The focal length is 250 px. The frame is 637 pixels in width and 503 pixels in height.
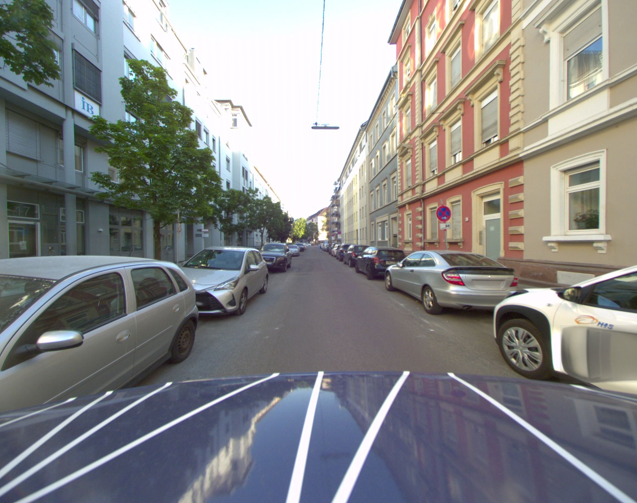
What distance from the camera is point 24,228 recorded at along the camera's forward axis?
10684mm

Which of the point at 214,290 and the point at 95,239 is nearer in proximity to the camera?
the point at 214,290

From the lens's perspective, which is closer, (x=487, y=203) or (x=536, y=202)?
(x=536, y=202)

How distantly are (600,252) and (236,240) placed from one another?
32020 mm

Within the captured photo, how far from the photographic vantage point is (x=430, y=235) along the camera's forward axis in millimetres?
14661

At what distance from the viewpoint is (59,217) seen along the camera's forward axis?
10.2 m

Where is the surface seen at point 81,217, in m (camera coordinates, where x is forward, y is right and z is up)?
(12.00, -11.09, 1.61)

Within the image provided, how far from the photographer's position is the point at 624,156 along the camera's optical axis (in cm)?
532

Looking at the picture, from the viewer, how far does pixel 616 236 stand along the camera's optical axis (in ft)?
18.2

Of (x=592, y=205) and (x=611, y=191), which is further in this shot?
(x=592, y=205)

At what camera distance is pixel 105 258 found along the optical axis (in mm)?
12194

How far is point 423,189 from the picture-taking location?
49.9 feet

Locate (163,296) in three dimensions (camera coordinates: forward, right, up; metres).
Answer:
(3.19, -1.92, -0.55)

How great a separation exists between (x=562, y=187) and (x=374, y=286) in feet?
20.5

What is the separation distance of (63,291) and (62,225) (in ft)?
37.9

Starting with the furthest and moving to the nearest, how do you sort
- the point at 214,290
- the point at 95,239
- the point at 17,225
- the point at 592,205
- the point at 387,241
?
the point at 387,241
the point at 95,239
the point at 17,225
the point at 592,205
the point at 214,290

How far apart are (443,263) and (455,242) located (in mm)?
7252

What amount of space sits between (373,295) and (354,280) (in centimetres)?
296

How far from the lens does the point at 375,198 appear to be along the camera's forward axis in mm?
27073

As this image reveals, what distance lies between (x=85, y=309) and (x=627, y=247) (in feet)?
30.4

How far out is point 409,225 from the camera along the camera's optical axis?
1764cm

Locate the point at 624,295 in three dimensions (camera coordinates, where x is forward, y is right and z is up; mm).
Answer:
(2046, 2510, -357)

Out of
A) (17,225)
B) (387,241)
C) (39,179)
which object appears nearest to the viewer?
(17,225)
